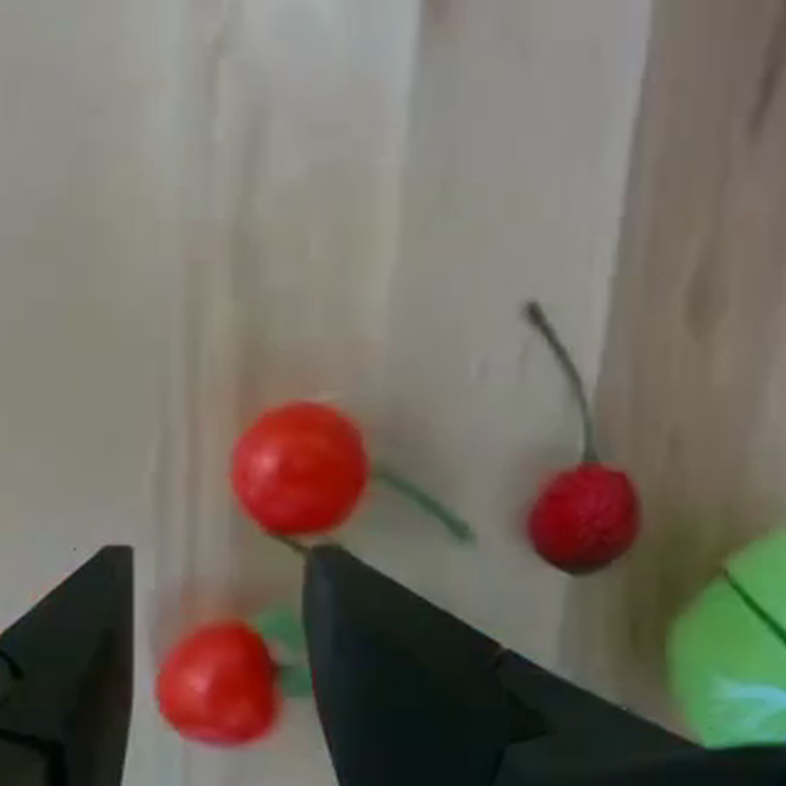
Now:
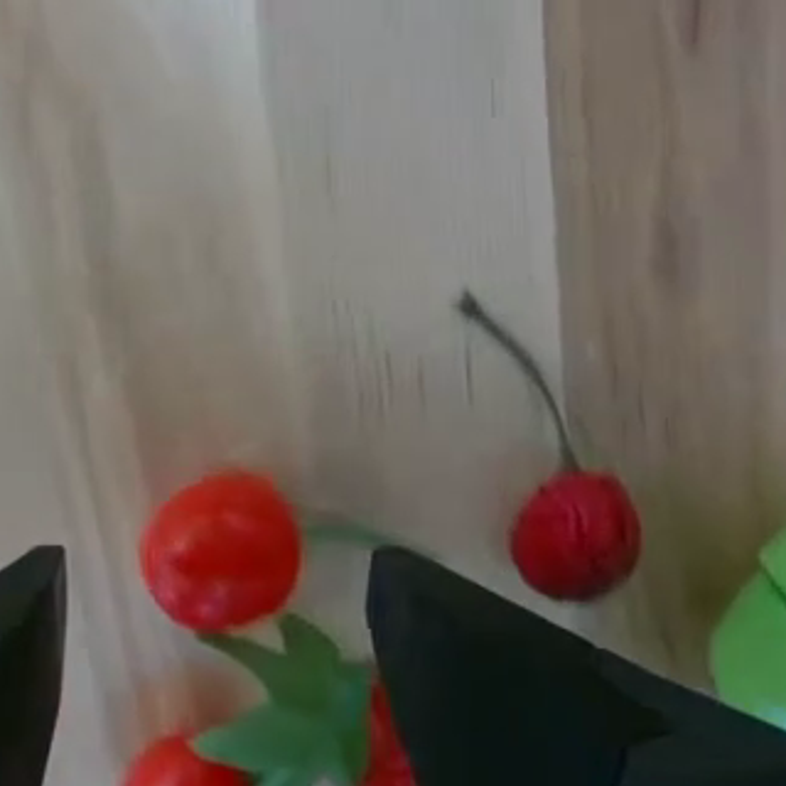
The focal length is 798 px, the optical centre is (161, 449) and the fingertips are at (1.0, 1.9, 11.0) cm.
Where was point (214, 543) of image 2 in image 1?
[295, 457]
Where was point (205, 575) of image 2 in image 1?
[282, 483]
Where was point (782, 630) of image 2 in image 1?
[737, 616]
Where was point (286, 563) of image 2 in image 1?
[353, 485]
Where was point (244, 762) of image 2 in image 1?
[277, 652]
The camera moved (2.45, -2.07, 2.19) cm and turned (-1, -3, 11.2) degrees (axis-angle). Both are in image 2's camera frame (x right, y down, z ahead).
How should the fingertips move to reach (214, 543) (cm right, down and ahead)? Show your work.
Match in image 1: (295, 457)
Lens distortion: small
Without the rotation = (295, 457) rotated by (1, 3, -11.2) degrees = (336, 413)
Parallax in y = 413 - 543 = -130 px
Pixels from centre = 413 - 449 = -36 px
Depth = (focal length * move down - pixels from centre * move ahead) / parallax = (798 * (-2.07) - (-36) * 2.19) / (-130) = (-1651.86 - (-78.84)) / (-130) = -1573.02 / (-130) = 12.1 cm
Right of the camera = (x - centre x) * depth / focal length = (214 - 161) * 12.1 / 798 = 0.8 cm
Down from the camera = (y - centre y) * depth / focal length = (543 - 449) * 12.1 / 798 = 1.4 cm
Offset = (right, down, depth) - fingertips = (0.8, 1.4, 12.1) - (1.0, 1.9, 11.0) = (-0.2, -0.5, 1.1) cm
Between the fingers? maybe
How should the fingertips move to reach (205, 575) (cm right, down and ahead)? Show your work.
Match in image 1: (282, 483)
Lens distortion: small
Without the rotation = (282, 483) rotated by (1, 3, -11.2) degrees = (328, 441)
Parallax in y = 441 - 575 = -134 px
Pixels from centre = 441 - 449 = -8 px
Depth = (focal length * move down - pixels from centre * move ahead) / parallax = (798 * (-2.07) - (-8) * 2.19) / (-134) = (-1651.86 - (-17.52)) / (-134) = -1634.34 / (-134) = 12.2 cm
Right of the camera = (x - centre x) * depth / focal length = (205 - 161) * 12.2 / 798 = 0.7 cm
Down from the camera = (y - centre y) * depth / focal length = (575 - 449) * 12.2 / 798 = 1.9 cm
Offset = (right, down, depth) - fingertips = (0.7, 1.9, 12.2) - (1.0, 1.9, 11.0) = (-0.3, 0.0, 1.2) cm
Between the fingers? maybe
